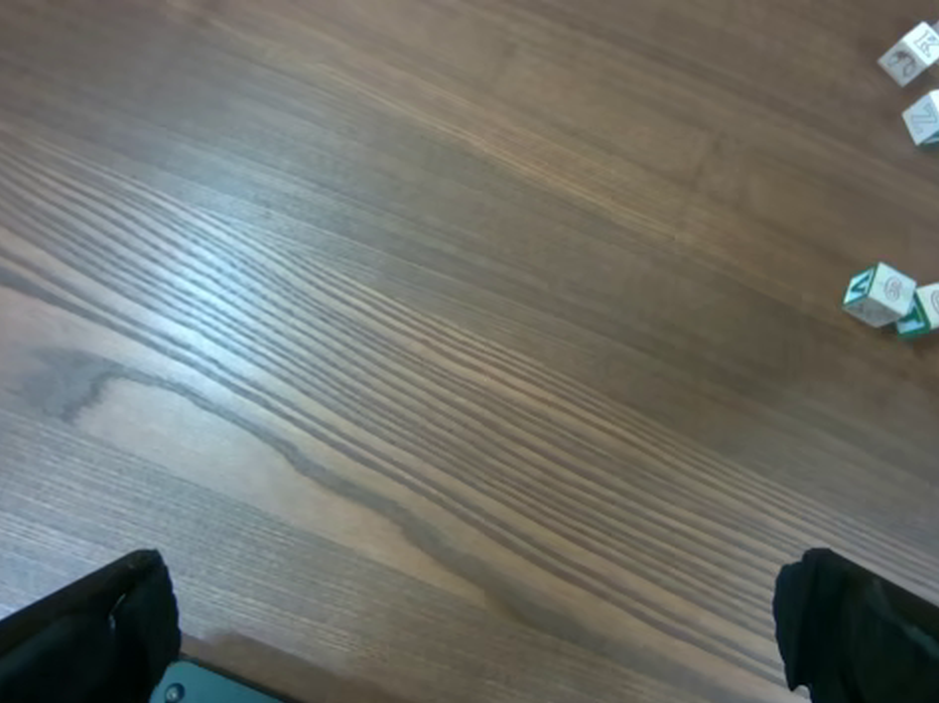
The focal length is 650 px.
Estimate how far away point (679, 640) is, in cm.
39.0
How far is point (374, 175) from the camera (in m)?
0.44
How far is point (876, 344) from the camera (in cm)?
46.1
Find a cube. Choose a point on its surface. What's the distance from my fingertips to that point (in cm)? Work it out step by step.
Where the fingertips would meet: at (479, 586), depth ≈ 9.5 cm
Cube: at (878, 290), depth ≈ 43.7 cm
Forward = object depth − fingertip depth = 43.7 − 9.5 = 34.2 cm
Right of the fingertips ≈ 26.9 cm
Down from the fingertips ≈ -8.0 cm
Distance = √(forward² + right² + down²) = √(34.2² + 26.9² + (-8.0)²) = 44.2 cm
